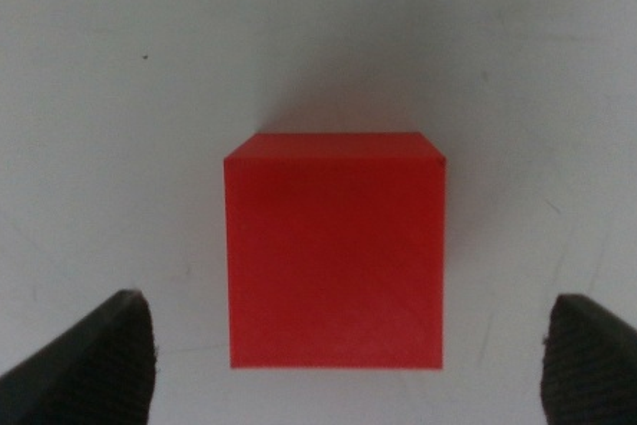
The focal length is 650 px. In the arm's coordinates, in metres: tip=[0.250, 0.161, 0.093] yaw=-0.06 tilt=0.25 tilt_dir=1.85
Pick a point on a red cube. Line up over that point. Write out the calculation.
Red cube: at (336, 250)
Where the gripper would land: (355, 287)
Offset right in the picture ≈ -0.005 m
Offset up in the picture ≈ 0.009 m
Picture right, in the arm's axes = (cos(yaw), sin(yaw)) = (cos(-0.06), sin(-0.06)) = (0.998, -0.060)
Picture up, in the arm's axes = (-sin(yaw), cos(yaw)) = (0.060, 0.998)
Move = offset right × picture right + offset up × picture up = -0.005 × (0.998, -0.060) + 0.009 × (0.060, 0.998) = (-0.004, 0.009) m
Goal = tip + move = (0.250, 0.161) + (-0.004, 0.009) = (0.246, 0.170) m
Length of the move = √((-0.004)² + 0.009²) = 0.010 m
Lined up already (within 0.02 m)? 0.010 < 0.02, so yes
